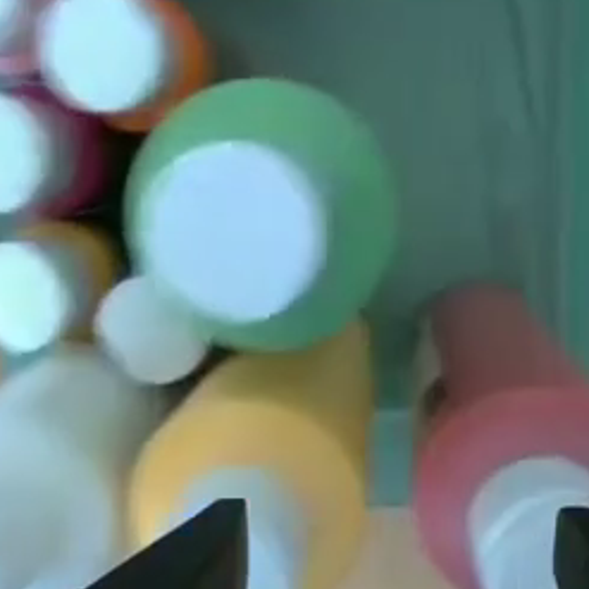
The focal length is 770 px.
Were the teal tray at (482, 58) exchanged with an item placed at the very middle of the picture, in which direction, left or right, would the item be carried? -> Right
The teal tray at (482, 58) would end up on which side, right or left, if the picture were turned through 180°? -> Left
